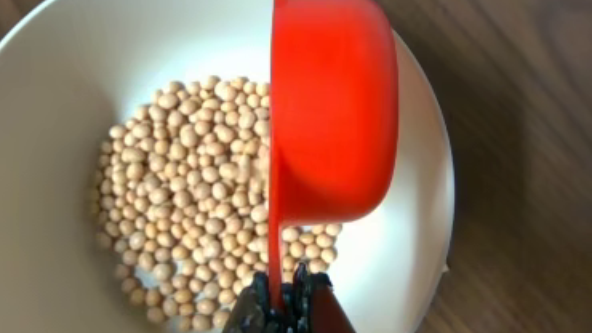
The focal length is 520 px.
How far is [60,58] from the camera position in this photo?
0.19 metres

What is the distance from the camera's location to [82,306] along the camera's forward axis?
19.9 cm

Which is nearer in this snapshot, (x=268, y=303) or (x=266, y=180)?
(x=268, y=303)

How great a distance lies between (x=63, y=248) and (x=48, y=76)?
6.9cm

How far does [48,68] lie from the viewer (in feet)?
0.62

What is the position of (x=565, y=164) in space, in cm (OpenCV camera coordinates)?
(13.7, -0.2, 27.1)

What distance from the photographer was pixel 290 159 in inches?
3.96

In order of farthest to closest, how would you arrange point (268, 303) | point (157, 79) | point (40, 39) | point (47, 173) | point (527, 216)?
point (527, 216), point (157, 79), point (47, 173), point (40, 39), point (268, 303)

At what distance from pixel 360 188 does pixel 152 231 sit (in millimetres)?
135

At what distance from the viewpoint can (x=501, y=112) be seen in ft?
0.91

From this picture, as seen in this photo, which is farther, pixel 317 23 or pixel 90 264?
pixel 90 264

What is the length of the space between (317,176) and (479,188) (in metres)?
0.19

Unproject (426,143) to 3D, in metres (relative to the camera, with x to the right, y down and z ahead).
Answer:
(0.042, -0.008, 0.169)

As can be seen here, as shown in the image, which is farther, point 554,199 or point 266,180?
point 554,199

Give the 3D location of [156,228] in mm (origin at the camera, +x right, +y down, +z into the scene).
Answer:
(-59, 26, 217)

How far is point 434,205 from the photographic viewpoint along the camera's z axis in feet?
0.53

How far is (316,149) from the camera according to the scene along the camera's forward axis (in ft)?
0.33

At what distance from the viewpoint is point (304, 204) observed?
10.5 cm

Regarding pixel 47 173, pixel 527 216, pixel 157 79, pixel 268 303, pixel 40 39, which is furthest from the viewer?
pixel 527 216

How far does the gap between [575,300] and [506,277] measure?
0.03 m

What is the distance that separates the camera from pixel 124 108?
22.8cm

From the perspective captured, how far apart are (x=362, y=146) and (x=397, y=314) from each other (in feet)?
0.25

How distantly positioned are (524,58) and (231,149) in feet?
0.56
